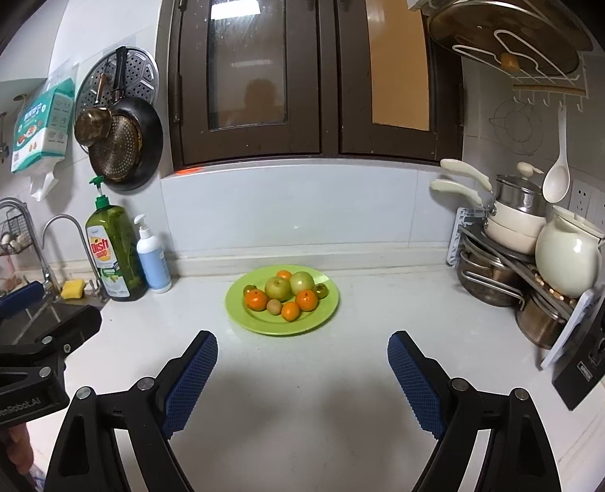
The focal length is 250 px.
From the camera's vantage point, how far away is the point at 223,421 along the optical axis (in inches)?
9.51

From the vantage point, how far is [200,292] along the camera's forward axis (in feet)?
1.661

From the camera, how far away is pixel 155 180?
1.563 ft

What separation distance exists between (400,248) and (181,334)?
1.709 ft

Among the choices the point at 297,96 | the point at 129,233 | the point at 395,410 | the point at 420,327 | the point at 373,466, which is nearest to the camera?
the point at 373,466

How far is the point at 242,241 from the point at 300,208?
15.4 centimetres

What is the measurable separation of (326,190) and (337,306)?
242mm

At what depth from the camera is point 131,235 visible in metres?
0.455

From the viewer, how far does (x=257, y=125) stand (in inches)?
20.09

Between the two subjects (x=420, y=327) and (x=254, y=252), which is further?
(x=254, y=252)

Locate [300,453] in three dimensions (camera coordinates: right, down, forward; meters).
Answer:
(-0.002, 0.234, 0.206)

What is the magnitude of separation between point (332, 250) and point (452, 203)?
335mm

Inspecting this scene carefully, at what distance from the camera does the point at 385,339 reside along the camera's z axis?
373 millimetres

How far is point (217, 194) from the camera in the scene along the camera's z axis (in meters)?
0.505

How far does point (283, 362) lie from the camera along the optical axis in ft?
1.110

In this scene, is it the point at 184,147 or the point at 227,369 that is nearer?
the point at 227,369

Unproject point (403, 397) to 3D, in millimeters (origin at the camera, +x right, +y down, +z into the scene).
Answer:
(138, 204, 268)

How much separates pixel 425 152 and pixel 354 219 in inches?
10.65

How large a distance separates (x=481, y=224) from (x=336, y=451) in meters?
0.575

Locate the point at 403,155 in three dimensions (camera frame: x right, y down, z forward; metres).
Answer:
(0.248, -0.229, 0.548)

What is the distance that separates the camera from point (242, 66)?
0.454m

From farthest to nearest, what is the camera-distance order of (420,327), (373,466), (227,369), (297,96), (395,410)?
(297,96), (420,327), (227,369), (395,410), (373,466)

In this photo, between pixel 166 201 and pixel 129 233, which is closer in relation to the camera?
pixel 129 233
